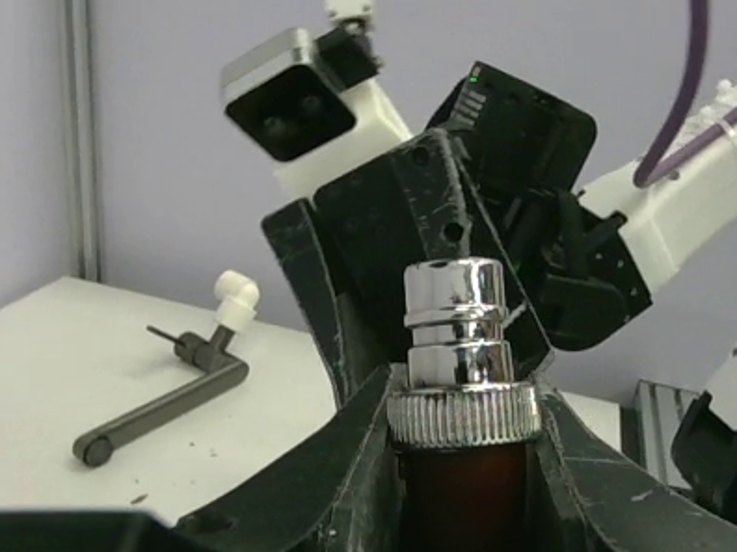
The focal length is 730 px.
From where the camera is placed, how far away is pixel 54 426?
0.68m

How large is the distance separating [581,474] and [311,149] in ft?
0.77

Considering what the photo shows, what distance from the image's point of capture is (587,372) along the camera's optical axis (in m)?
0.87

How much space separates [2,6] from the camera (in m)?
0.80

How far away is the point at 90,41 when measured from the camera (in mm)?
903

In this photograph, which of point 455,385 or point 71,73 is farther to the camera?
point 71,73

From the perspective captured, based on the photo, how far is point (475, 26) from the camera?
29.87 inches

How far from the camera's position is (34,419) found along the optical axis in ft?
2.26

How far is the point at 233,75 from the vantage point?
29.5 cm

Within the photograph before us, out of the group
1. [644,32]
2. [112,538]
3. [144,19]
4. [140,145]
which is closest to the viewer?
[112,538]

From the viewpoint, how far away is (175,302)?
99.5cm

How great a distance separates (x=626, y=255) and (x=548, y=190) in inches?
2.41

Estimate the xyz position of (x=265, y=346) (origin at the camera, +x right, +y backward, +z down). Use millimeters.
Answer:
(-116, -857, 82)

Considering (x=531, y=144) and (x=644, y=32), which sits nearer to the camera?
(x=531, y=144)

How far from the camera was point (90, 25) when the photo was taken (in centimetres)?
89.6

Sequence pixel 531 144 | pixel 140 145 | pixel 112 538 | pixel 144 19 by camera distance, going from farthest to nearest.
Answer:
1. pixel 140 145
2. pixel 144 19
3. pixel 531 144
4. pixel 112 538

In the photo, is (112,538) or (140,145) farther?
(140,145)

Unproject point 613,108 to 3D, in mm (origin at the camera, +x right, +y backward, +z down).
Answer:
(256, -739, -175)

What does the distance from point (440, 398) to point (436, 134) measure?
0.18 metres

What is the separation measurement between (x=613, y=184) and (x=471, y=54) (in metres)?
0.41

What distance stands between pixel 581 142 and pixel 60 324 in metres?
0.68

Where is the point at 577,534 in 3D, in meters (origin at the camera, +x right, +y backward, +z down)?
(0.021, -0.070, 0.026)

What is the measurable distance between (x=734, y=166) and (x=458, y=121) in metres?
0.16
